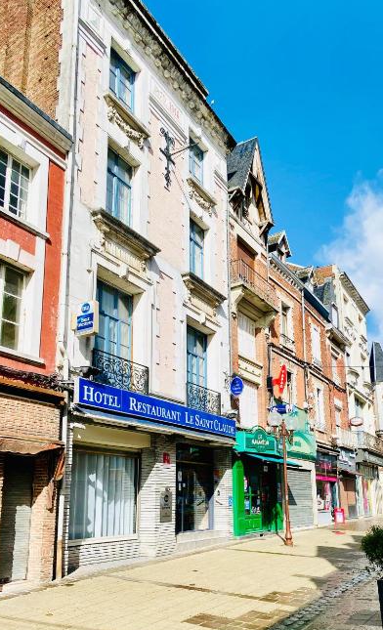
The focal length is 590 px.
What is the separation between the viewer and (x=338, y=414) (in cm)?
3266

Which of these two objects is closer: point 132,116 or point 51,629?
point 51,629

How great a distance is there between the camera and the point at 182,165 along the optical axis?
1809 centimetres

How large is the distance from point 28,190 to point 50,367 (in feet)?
11.9

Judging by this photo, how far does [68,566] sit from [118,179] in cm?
898

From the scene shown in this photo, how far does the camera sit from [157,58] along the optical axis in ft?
56.5

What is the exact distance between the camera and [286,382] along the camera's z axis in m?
23.8

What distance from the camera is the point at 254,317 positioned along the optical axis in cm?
2166

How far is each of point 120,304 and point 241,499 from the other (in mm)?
7798

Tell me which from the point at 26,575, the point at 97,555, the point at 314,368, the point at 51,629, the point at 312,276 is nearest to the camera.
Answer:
the point at 51,629

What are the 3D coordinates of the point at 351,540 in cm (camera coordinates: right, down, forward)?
(501, 708, 1859)

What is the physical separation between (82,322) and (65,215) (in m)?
2.35

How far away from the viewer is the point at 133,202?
15.4 meters

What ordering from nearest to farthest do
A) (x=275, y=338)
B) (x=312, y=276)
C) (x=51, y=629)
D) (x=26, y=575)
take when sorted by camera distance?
1. (x=51, y=629)
2. (x=26, y=575)
3. (x=275, y=338)
4. (x=312, y=276)

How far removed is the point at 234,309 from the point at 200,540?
744cm

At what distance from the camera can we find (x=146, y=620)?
766 centimetres

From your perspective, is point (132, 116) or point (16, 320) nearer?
point (16, 320)

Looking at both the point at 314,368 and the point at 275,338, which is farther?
the point at 314,368

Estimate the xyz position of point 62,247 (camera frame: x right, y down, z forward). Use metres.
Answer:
(-2.64, -1.38, 12.17)

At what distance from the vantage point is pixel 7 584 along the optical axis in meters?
9.74

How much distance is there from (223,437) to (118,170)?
7963 millimetres

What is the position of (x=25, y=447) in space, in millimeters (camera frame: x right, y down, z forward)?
(-2720, 2184, 9851)

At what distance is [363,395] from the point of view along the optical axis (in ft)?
129
